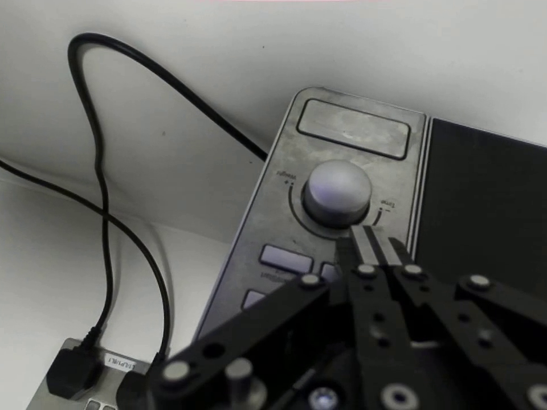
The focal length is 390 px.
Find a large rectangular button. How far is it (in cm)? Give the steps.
Position in the image: (279, 258)
Endpoints: (261, 253), (311, 267)
Size in the image = √((311 - 261)² + (267 - 253)²) = 52 px
Real size ≈ 2.2 cm
Depth = focal length × real size / size in the image = 390 × 2.2 / 52 = 16.5 cm
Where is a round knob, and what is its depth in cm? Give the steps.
Position in the image: (337, 191)
Endpoints: (330, 226), (344, 160)
Size in the image = √((344 - 330)² + (226 - 160)²) = 67 px
Real size ≈ 3.2 cm
Depth = focal length × real size / size in the image = 390 × 3.2 / 67 = 18.6 cm
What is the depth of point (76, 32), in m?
0.27
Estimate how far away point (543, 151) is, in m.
0.22
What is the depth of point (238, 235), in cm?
17.7
